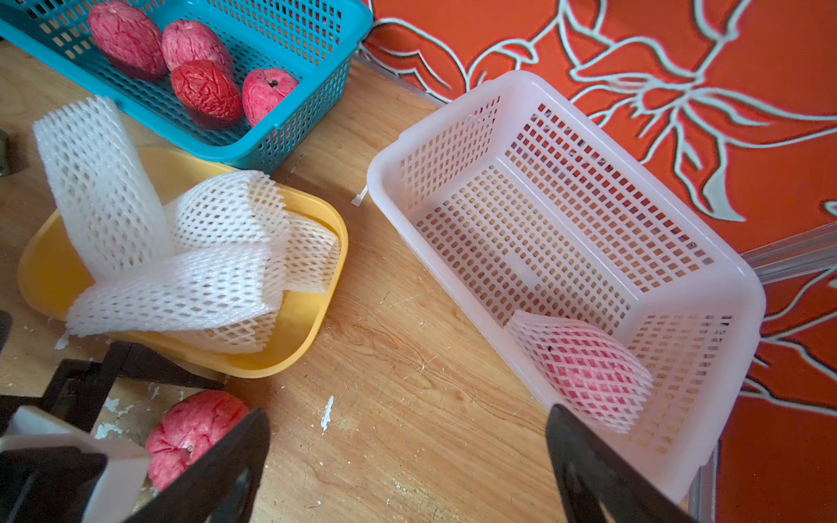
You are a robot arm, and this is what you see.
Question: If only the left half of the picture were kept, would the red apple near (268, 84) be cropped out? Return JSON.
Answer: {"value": "no"}

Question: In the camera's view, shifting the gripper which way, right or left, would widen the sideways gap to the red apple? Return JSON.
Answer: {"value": "right"}

